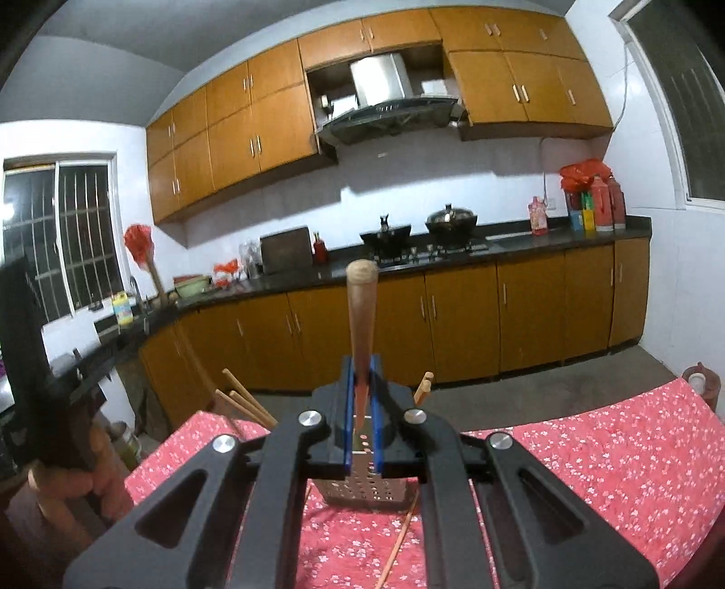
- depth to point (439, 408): 137 cm.
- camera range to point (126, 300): 152 cm.
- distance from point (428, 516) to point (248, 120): 206 cm.
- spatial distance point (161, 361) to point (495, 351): 196 cm.
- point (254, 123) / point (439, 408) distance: 209 cm.
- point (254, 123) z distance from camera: 150 cm.
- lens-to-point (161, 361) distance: 134 cm.
